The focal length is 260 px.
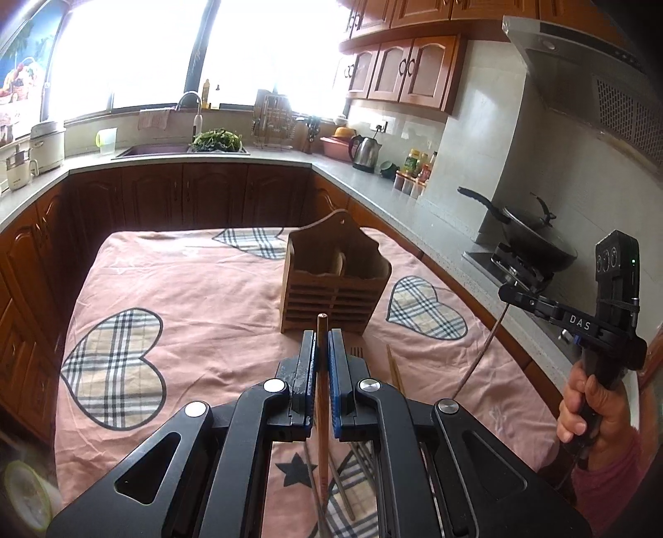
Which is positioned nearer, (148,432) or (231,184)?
(148,432)

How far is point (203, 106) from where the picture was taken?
1.335m

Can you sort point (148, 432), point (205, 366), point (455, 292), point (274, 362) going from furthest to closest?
point (455, 292) > point (274, 362) > point (205, 366) > point (148, 432)

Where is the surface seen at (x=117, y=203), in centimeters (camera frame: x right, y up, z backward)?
(-108.4, 36.6, -102.0)

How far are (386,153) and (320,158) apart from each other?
45.2cm

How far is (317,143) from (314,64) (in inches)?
30.38

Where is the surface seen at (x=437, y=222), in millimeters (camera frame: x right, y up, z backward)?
(467, 196, -922)

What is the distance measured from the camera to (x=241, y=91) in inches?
60.01

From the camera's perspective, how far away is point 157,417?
0.216 m

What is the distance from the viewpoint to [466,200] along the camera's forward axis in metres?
0.868

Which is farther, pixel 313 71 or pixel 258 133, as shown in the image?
pixel 313 71

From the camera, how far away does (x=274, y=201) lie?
56.09 inches

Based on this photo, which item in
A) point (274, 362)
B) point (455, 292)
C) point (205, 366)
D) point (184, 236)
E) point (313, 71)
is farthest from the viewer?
point (313, 71)

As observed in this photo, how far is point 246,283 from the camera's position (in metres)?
0.461

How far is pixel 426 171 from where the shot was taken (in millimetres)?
1193

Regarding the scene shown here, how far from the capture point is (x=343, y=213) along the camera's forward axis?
367 mm

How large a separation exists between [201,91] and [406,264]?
173.8 cm

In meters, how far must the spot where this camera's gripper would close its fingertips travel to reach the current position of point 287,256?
0.232

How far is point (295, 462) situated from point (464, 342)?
0.387 meters

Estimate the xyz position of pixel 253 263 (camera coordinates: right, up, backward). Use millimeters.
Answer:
(-136, 16, -523)

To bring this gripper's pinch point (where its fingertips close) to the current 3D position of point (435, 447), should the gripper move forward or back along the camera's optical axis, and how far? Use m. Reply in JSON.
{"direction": "back", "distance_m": 0.078}

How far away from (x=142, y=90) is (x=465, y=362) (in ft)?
7.650

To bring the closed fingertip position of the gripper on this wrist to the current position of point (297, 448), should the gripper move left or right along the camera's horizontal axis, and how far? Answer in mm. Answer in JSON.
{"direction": "left", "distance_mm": 24}

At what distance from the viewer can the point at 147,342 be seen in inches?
11.76

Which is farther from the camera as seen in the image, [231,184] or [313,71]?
[313,71]

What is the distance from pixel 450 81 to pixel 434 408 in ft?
3.935

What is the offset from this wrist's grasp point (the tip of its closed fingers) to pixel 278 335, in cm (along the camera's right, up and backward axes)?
(-6.3, -6.4, -25.3)
